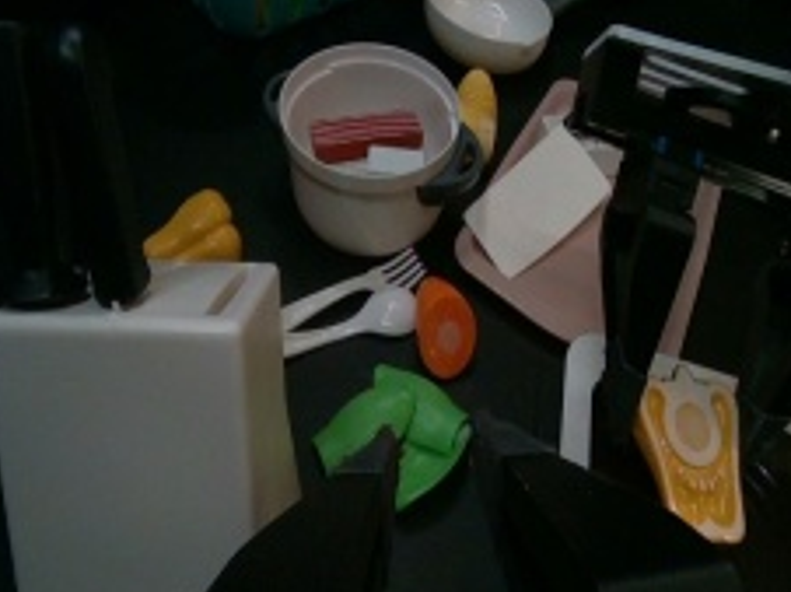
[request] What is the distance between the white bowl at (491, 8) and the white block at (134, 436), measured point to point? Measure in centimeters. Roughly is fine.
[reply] I'd say 41 centimeters.
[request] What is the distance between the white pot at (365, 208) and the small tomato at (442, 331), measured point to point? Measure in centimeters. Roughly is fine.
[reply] I'd say 7 centimeters.
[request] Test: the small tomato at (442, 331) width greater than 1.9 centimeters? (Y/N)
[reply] Y
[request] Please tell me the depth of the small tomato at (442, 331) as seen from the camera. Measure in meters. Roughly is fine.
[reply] The camera is 0.28 meters from the small tomato at (442, 331).
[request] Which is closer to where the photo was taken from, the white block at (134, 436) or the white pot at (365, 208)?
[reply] The white block is nearer the lens.
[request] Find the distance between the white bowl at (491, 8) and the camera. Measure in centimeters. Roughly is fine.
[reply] I'd say 45 centimeters.
